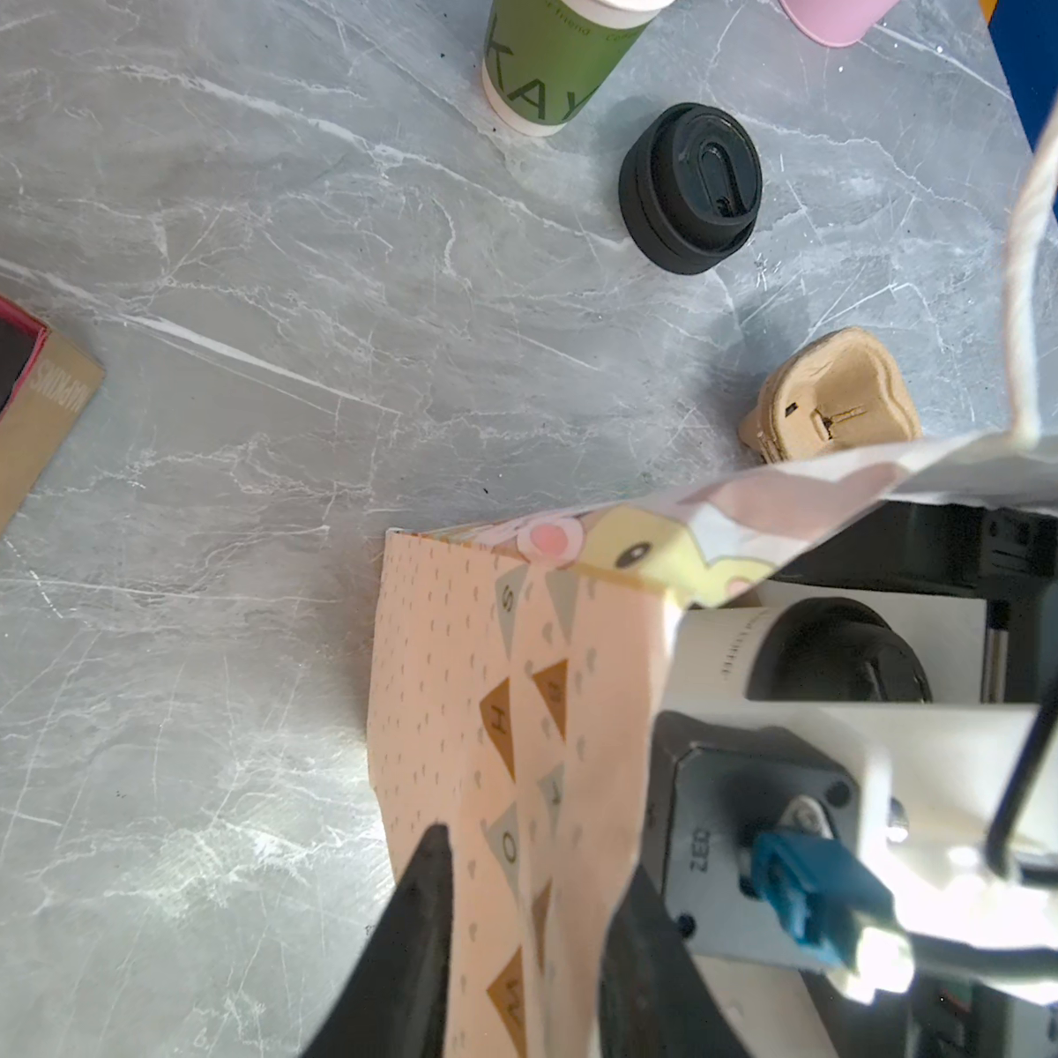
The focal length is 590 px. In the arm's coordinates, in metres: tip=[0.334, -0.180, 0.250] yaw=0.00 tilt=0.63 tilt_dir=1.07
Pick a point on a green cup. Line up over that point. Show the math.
Green cup: pixel (560, 46)
Spot straight below the gripper: (528, 855)
Offset right in the picture ~ 0.073 m
Offset up in the picture ~ 0.280 m
Picture right, in the arm's axes = (cos(yaw), sin(yaw)) = (cos(0.00), sin(0.00)) = (1.000, 0.000)
Picture up, in the arm's axes = (-sin(yaw), cos(yaw)) = (0.000, 1.000)
Move = offset right * picture right + offset up * picture up = 0.073 * (1.000, 0.000) + 0.280 * (0.000, 1.000) = (0.073, 0.280) m
Target = tip + move = (0.334, -0.180) + (0.073, 0.280) = (0.407, 0.100) m
Distance to move = sqrt(0.073**2 + 0.280**2) = 0.289 m
Already lined up (within 0.02 m)? 0.289 >= 0.02, so no
